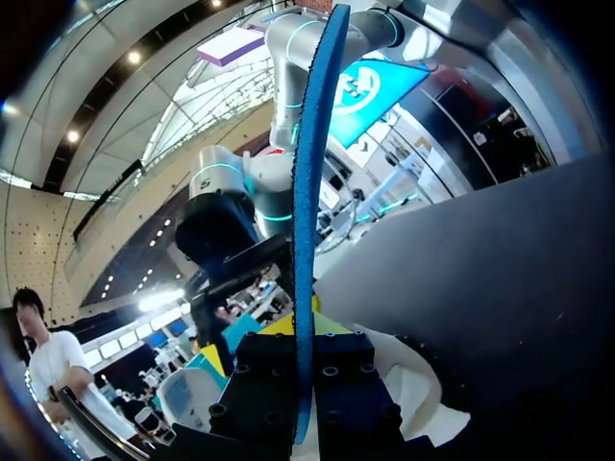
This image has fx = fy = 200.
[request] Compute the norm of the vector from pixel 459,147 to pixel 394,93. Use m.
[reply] 0.768 m
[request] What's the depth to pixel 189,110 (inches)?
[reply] 185.3 in
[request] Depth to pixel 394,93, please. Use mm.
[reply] 1068 mm
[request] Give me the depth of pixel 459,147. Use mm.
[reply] 1256 mm
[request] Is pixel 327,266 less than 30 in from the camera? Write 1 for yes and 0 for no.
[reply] 0
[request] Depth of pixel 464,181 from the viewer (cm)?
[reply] 139.4 cm
